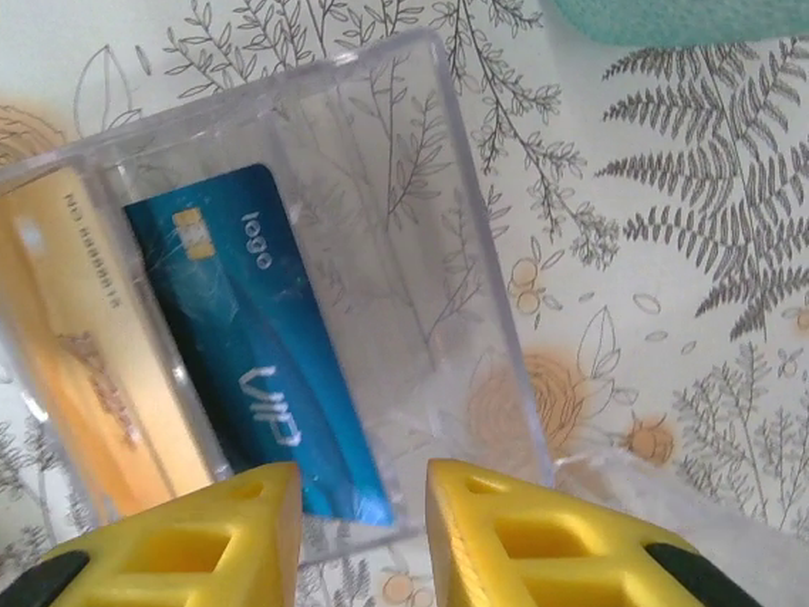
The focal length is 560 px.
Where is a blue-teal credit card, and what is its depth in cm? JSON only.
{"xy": [229, 282], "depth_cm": 12.1}
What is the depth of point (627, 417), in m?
0.202
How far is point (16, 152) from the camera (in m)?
0.145
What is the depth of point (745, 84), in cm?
18.6
